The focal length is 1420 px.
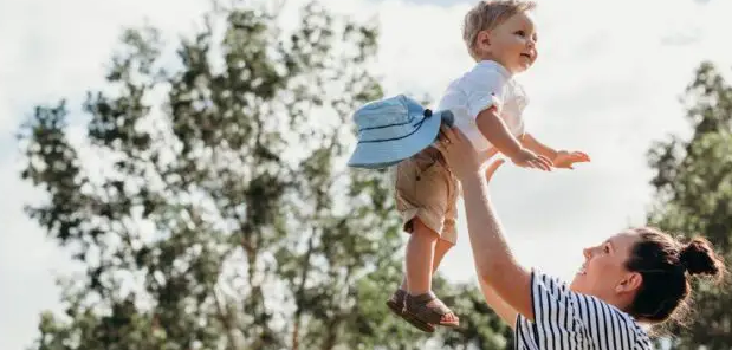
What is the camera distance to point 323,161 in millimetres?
29343

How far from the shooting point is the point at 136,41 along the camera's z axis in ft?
98.8

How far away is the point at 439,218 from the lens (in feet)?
15.7

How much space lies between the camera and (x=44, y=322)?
150 ft

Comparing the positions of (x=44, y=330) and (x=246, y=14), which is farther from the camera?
(x=44, y=330)

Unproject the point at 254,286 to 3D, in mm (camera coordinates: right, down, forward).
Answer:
(-2322, 2335, 29757)

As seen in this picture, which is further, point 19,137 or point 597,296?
point 19,137

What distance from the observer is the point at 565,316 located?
3.72m

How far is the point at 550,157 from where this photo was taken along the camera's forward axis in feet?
16.3

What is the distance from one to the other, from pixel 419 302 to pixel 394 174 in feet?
1.45

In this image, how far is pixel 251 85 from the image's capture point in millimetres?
30104

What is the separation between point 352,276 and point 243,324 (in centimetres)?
249

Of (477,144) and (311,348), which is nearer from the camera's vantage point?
(477,144)

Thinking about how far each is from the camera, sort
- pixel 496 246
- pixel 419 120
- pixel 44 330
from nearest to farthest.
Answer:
pixel 496 246, pixel 419 120, pixel 44 330

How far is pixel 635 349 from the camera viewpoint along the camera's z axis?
12.6 ft

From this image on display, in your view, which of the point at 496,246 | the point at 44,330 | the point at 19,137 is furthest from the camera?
the point at 44,330

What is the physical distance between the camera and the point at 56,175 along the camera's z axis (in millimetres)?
29711

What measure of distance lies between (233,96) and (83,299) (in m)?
5.27

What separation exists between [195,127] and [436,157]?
25709mm

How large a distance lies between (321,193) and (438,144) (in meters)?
25.3

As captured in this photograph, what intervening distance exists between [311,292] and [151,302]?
3.26 metres

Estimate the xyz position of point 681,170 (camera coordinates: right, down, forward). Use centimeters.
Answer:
(729, -10, 3278)

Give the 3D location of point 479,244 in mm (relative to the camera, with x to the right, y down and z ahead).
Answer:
(289, 176, 3613)
